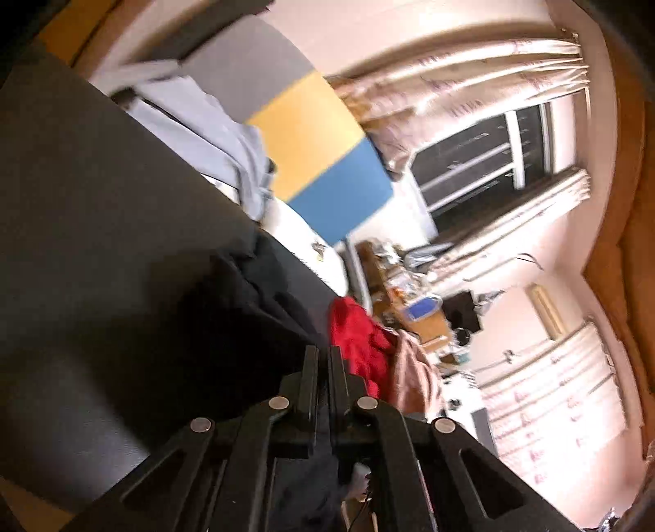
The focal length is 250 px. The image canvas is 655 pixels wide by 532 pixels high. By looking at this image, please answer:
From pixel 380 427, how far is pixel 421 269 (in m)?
1.992

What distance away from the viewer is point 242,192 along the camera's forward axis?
0.775 meters

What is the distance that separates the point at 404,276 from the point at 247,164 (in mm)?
1274

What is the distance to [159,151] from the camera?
1.228ft

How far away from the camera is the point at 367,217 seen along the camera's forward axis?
1.273 meters

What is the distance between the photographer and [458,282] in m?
2.106

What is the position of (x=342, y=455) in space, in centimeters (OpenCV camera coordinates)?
(0.6, 5.3, 6.5)

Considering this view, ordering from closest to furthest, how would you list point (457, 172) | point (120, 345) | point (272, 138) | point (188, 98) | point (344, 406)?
point (344, 406), point (120, 345), point (188, 98), point (272, 138), point (457, 172)

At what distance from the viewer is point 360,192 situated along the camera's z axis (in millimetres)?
1150

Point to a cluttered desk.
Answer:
[414,303]

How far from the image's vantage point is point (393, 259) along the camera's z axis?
1684 millimetres

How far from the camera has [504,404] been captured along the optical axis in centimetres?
236.9

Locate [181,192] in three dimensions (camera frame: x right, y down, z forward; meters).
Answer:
(-0.260, -0.170, 0.396)

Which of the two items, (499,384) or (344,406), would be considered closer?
(344,406)

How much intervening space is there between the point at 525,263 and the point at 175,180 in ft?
10.341

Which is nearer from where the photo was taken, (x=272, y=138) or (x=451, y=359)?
(x=272, y=138)

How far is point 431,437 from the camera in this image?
63mm

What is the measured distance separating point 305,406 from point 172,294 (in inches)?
11.73
